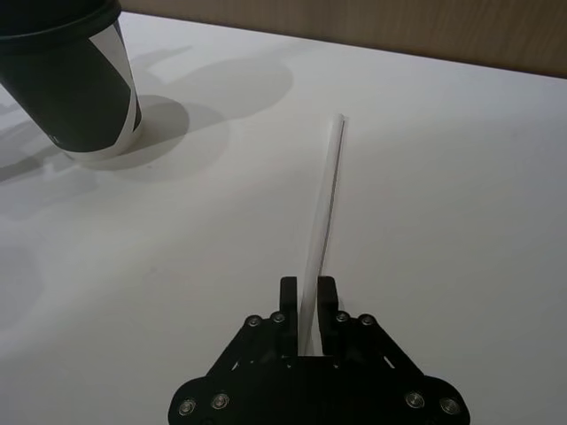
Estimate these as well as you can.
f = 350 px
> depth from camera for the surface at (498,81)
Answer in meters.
0.318 m.
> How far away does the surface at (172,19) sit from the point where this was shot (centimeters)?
41.3 cm.
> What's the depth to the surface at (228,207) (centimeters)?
22.5 cm.
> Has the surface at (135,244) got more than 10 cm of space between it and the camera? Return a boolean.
True
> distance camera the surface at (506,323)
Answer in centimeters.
17.3 cm.
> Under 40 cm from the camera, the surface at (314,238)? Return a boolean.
True
